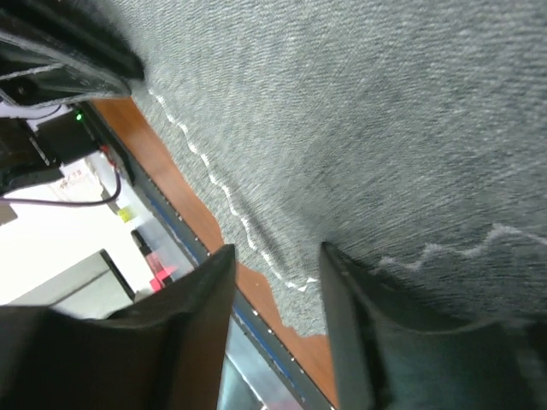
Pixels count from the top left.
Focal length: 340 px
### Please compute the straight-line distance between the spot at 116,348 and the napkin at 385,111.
It comes to 73 millimetres.

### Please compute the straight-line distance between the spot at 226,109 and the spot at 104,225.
It comes to 2621 millimetres.

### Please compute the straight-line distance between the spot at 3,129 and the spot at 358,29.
It comes to 478 millimetres.

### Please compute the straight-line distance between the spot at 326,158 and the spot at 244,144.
It comes to 52 millimetres.

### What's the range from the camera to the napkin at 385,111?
That's 81 millimetres.

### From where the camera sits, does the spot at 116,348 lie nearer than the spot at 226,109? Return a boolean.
true

